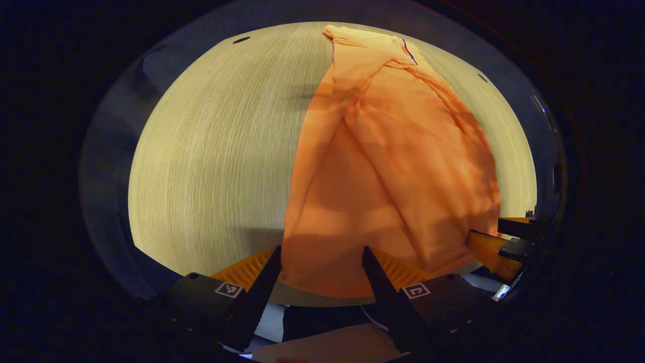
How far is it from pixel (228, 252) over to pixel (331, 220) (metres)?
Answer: 0.122 metres
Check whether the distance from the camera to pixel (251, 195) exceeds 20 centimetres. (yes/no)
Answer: no
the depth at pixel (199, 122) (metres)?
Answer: 0.168 metres
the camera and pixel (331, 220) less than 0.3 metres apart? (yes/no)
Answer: yes
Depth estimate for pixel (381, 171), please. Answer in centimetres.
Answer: 15.0 centimetres
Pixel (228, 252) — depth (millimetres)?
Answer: 141 millimetres
